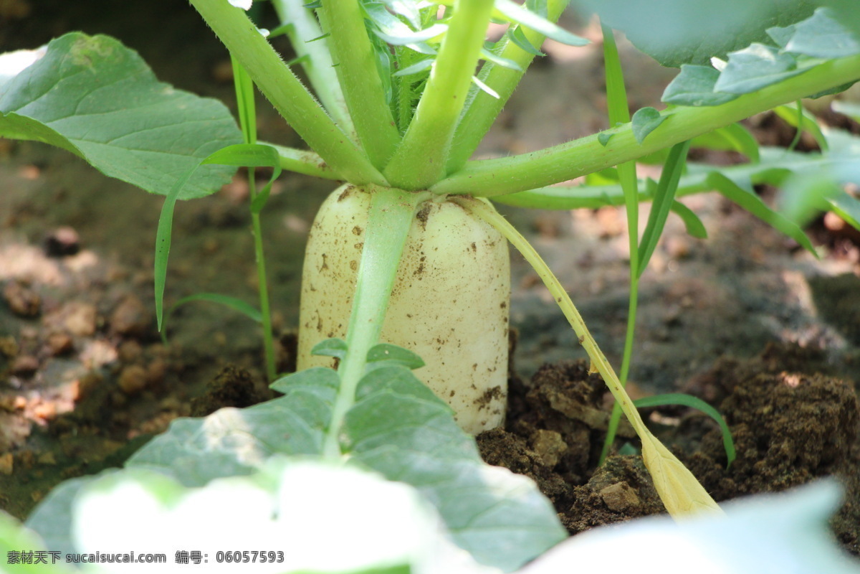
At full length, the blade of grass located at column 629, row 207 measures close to 161 mm.
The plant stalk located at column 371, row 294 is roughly 12 mm across.
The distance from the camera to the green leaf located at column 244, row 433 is 327 mm.
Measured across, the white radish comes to 78 mm.
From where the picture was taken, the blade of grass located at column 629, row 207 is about 430 mm away.
